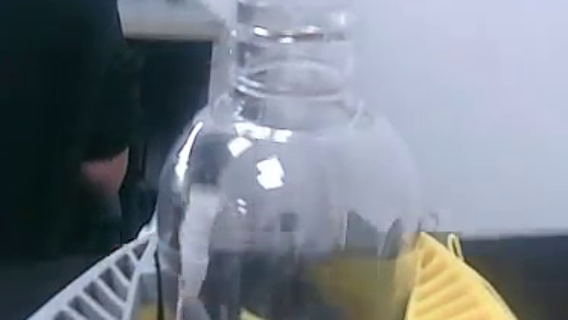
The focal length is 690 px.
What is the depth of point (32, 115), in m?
0.618
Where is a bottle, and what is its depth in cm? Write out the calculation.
Location: (288, 209)
Edges: (159, 243), (411, 243)
Size in the image = 411 − 159 = 252 px
Real size ≈ 4.1 cm
Depth = focal length × real size ÷ size in the image = 690 × 4.1 ÷ 252 = 11.2 cm
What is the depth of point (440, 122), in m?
1.182
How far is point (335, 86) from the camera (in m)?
0.103
